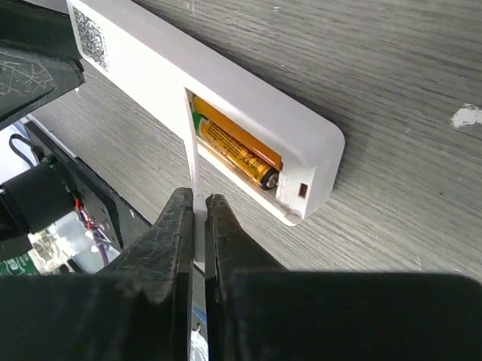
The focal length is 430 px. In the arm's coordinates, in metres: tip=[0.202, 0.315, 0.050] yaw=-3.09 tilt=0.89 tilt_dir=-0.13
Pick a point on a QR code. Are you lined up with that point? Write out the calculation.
QR code: at (91, 39)
Going straight down, the gripper lands at: (236, 175)
Error right in the image ≈ -0.099 m
Error up in the image ≈ 0.014 m
Image right, in the arm's axes = (cos(yaw), sin(yaw)) = (cos(-3.09), sin(-3.09)) = (-0.999, -0.052)
Image up, in the arm's axes = (-sin(yaw), cos(yaw)) = (0.052, -0.999)
Move = error right × image right + error up × image up = -0.099 × (-0.999, -0.052) + 0.014 × (0.052, -0.999) = (0.100, -0.009) m
New position = tip + move = (0.202, 0.315) + (0.100, -0.009) = (0.302, 0.306) m
Distance to move = √(0.100² + (-0.009)²) = 0.100 m
Lined up (within 0.02 m)? 0.100 ≥ 0.02, so no
